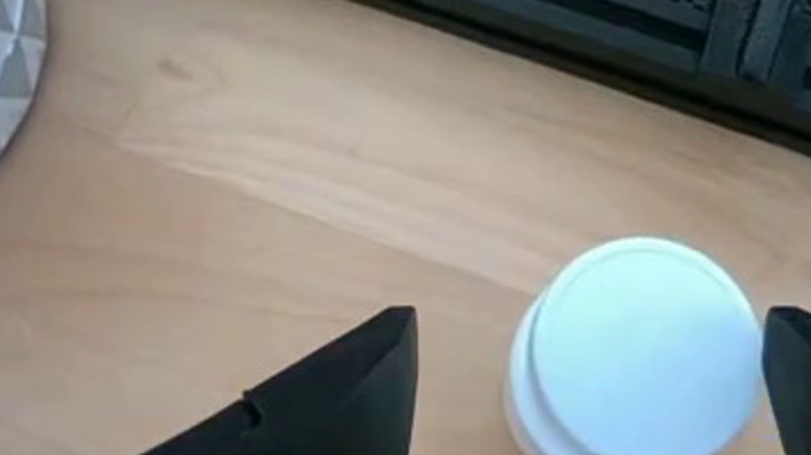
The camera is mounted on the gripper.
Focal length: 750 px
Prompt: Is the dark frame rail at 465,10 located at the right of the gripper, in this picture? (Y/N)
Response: N.

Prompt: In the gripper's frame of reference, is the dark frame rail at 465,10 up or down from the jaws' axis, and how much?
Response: 3.5 cm up.

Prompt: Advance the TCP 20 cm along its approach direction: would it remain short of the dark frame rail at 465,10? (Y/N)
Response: N.

